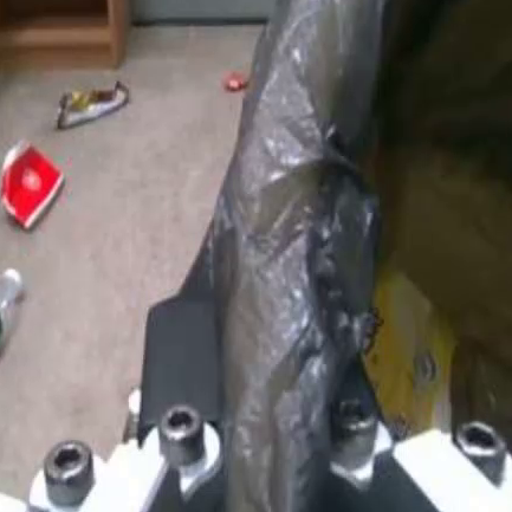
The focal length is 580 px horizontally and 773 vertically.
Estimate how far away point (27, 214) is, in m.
1.020
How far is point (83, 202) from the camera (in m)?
1.079
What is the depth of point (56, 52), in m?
1.565
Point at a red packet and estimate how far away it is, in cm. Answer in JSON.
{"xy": [30, 175], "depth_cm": 106.3}
